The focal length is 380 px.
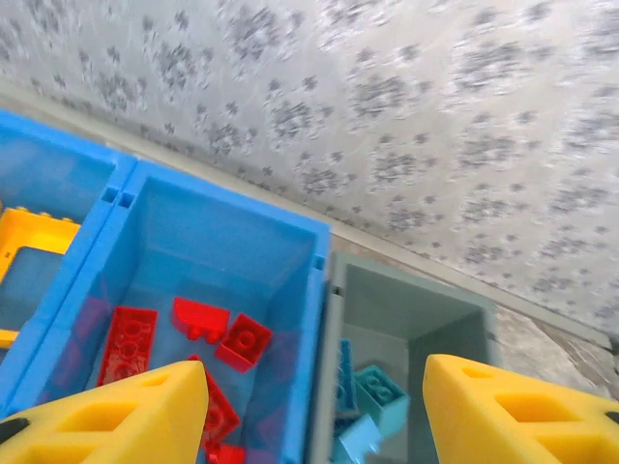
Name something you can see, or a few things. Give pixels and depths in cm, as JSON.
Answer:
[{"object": "red legos", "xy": [243, 342], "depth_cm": 31.1}, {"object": "grey bin", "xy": [406, 309], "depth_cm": 34.5}]

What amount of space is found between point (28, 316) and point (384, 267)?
0.916 ft

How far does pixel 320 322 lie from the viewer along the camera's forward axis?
0.266 metres

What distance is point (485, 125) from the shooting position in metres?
0.329

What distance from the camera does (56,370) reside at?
19.8 cm

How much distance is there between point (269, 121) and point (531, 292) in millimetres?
428

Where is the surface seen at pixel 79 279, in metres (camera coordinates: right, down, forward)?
(-0.133, 0.027, 0.216)

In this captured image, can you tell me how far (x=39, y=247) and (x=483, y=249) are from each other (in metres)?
0.469

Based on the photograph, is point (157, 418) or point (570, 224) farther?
point (570, 224)

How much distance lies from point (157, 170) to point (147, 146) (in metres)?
0.169

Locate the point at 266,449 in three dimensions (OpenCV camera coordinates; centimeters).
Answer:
(-2.8, 13.9, 24.0)

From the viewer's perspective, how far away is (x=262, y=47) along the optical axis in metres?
0.312

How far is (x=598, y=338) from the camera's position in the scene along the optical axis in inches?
21.73

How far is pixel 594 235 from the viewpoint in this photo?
0.412 meters

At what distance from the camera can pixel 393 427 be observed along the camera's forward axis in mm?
338

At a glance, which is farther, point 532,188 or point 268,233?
point 532,188

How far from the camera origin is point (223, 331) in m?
0.312

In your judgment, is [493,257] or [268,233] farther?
[493,257]
